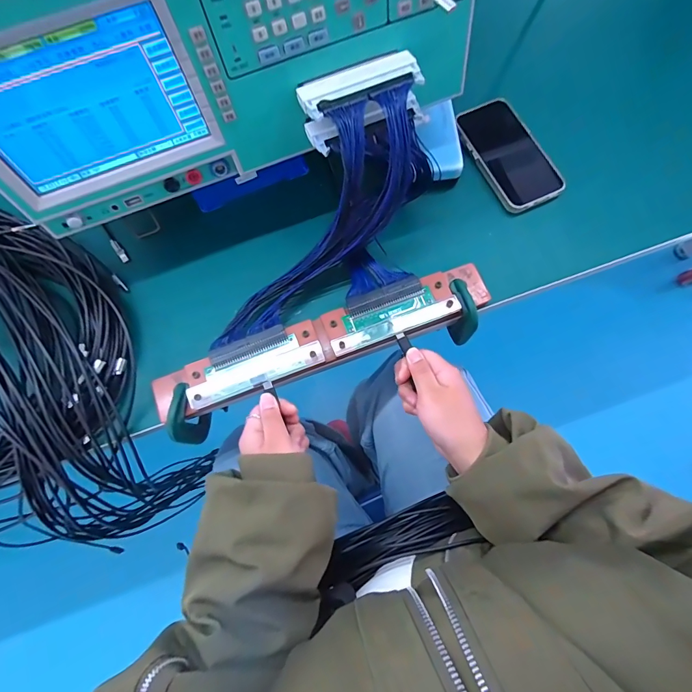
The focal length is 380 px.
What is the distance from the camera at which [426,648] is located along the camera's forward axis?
8.08 inches

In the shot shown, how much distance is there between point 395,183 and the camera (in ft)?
1.120

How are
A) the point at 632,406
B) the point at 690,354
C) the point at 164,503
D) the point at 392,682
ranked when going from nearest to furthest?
the point at 392,682 → the point at 164,503 → the point at 690,354 → the point at 632,406

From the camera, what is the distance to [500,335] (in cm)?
204.1

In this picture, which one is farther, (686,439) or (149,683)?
(686,439)

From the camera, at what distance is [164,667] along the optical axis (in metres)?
0.269

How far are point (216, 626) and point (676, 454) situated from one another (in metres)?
1.936

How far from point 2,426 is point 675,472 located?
83.01 inches

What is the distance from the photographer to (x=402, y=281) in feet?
1.328

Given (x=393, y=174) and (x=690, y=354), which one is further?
(x=690, y=354)

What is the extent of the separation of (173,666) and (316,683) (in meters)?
0.126

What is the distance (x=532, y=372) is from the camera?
6.543ft

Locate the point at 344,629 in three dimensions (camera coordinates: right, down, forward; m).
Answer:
(-0.001, 0.176, 0.237)

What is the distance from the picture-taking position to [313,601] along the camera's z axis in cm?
32.3

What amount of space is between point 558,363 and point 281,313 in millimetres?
1855

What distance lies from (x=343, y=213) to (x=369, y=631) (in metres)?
0.320

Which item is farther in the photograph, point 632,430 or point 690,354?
point 632,430

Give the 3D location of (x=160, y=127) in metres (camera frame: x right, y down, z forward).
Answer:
(-0.153, -0.181, 0.315)

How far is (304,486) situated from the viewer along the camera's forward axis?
325mm

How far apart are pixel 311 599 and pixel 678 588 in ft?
0.831

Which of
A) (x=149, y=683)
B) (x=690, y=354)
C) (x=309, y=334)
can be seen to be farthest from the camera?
(x=690, y=354)

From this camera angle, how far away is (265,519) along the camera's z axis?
30.4cm

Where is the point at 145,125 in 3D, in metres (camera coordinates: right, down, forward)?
(-0.163, -0.179, 0.310)
